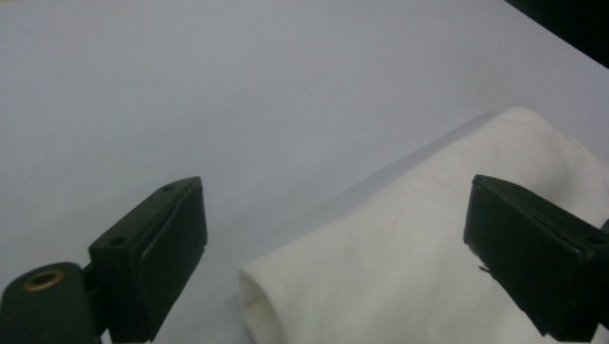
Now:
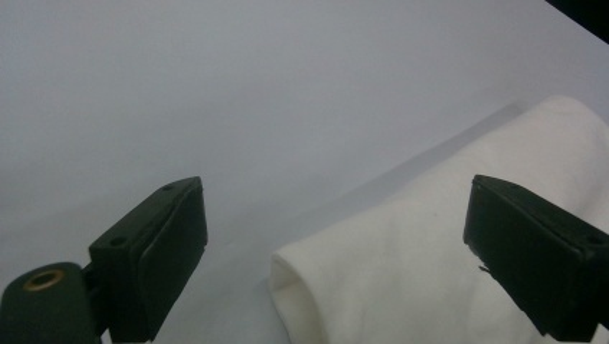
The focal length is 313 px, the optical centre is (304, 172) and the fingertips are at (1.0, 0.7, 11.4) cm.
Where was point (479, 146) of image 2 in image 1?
[442, 156]
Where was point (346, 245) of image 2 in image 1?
[313, 258]
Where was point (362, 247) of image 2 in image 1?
[328, 259]
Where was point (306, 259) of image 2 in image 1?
[270, 274]
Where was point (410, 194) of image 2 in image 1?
[376, 204]
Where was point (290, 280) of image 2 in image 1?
[257, 296]
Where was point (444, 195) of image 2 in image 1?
[408, 204]
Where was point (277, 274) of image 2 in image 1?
[245, 290]
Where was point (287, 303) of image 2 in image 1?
[255, 320]
